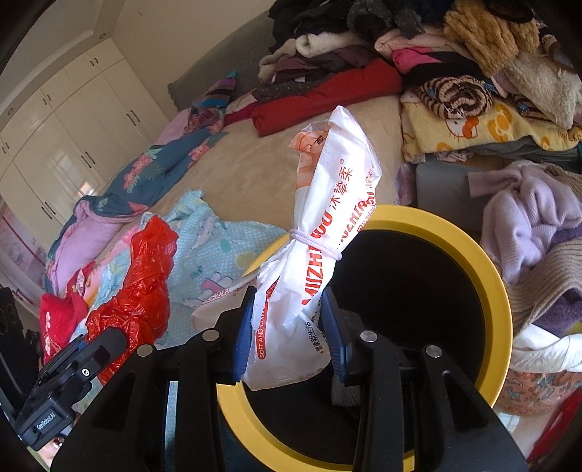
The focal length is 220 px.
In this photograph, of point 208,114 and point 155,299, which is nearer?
point 155,299

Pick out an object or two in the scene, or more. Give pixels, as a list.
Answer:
- band [316, 244]
- lilac sweater [527, 206]

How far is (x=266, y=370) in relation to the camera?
0.105 m

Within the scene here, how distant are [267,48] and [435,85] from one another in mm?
1135

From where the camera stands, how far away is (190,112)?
125.6cm

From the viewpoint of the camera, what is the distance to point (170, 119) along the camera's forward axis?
2447 millimetres

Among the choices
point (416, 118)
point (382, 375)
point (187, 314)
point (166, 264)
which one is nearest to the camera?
point (382, 375)

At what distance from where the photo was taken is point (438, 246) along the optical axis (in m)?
0.182

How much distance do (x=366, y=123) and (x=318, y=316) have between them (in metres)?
0.509

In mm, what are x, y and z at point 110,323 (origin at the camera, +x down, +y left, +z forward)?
(54, 114, 100)

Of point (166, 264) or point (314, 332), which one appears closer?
point (314, 332)

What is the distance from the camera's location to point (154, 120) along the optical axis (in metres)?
2.296

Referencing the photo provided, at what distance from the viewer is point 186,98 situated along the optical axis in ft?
5.454

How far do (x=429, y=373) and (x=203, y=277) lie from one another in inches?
12.46

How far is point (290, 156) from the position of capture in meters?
0.483

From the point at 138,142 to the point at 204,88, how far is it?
1437 mm

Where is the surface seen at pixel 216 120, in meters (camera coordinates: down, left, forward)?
(-0.698, 0.429, 1.138)

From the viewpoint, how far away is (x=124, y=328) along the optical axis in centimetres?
10.5
